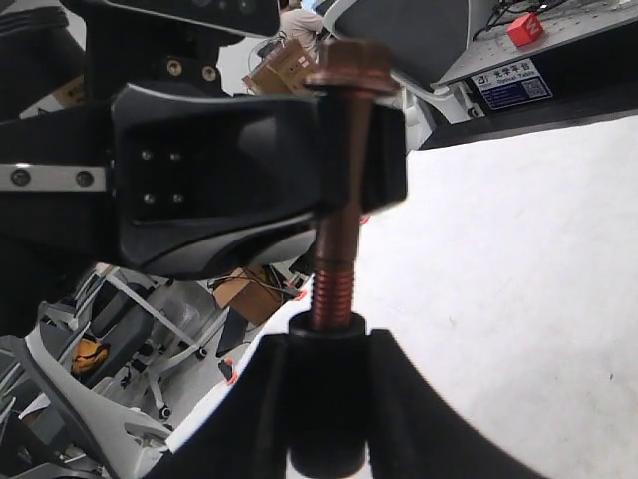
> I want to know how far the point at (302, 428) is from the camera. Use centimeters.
About 10.4 cm
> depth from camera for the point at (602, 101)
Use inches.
About 23.8 in
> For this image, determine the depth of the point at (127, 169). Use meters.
About 0.142 m
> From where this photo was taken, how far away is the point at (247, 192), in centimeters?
About 12.1 cm
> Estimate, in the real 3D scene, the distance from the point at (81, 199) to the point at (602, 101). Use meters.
About 0.627 m
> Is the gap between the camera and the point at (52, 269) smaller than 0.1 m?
No
